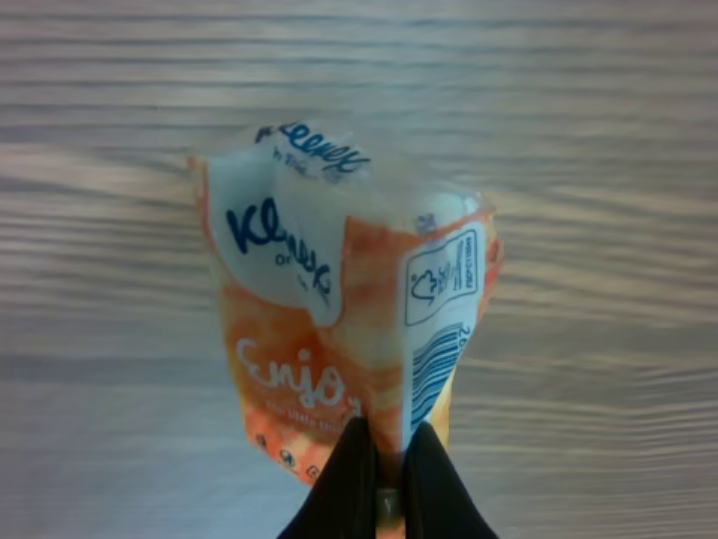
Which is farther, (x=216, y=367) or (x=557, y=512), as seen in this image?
(x=557, y=512)

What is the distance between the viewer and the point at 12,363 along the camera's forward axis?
0.178m

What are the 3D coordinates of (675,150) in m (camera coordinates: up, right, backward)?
(0.048, 0.127, -0.183)

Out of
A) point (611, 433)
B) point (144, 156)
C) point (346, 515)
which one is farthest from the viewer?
point (611, 433)

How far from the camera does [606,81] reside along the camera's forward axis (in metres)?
0.176

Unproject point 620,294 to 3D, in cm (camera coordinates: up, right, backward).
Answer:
(-1.0, 10.8, -19.2)

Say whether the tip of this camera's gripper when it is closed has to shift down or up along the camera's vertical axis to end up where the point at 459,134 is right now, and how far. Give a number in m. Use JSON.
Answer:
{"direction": "up", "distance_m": 0.084}

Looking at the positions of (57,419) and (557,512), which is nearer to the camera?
(57,419)

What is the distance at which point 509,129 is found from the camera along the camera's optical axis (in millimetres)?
176

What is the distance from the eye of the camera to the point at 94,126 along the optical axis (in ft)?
0.545

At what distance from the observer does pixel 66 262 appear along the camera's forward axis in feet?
0.568

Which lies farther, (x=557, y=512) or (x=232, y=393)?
(x=557, y=512)

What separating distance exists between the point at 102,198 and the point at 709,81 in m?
0.230

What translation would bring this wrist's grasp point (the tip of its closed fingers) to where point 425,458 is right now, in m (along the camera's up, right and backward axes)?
(0.005, 0.003, 0.021)

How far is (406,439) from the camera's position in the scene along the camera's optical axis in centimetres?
7.8

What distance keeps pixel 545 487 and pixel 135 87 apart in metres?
0.222

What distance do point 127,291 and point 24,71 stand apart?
0.251ft

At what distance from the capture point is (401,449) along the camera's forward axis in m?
0.078

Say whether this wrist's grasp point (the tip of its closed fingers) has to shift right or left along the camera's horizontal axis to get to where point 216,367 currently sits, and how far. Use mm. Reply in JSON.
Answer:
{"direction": "left", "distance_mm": 60}

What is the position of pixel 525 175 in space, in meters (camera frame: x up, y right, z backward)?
(0.036, 0.064, -0.180)

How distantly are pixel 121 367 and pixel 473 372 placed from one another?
13.2cm

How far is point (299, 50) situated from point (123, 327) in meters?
0.115

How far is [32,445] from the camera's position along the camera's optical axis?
0.184 meters

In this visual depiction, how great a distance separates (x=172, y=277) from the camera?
17.7cm

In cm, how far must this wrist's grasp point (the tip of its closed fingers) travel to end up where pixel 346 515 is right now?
3.5

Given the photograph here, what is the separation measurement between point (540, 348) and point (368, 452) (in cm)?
13.6

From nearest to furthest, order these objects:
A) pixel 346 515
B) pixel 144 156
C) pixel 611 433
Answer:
pixel 346 515, pixel 144 156, pixel 611 433
